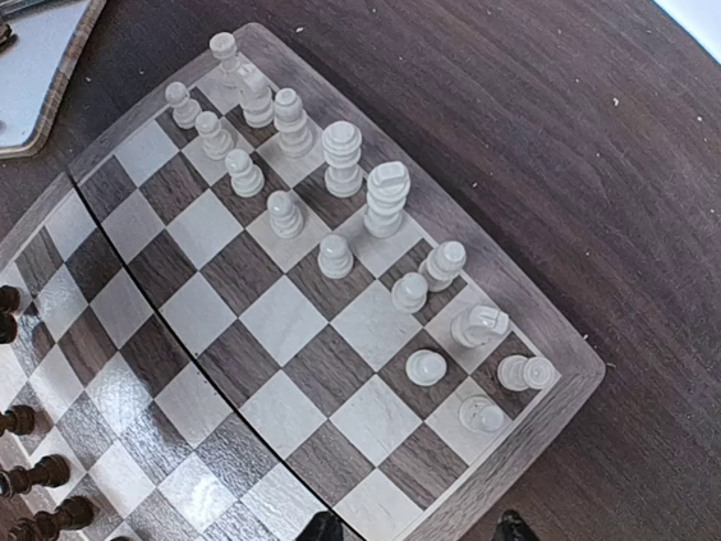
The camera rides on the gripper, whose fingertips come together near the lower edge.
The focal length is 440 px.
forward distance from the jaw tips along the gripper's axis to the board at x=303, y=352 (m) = 0.100
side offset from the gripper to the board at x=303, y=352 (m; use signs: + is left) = 0.050
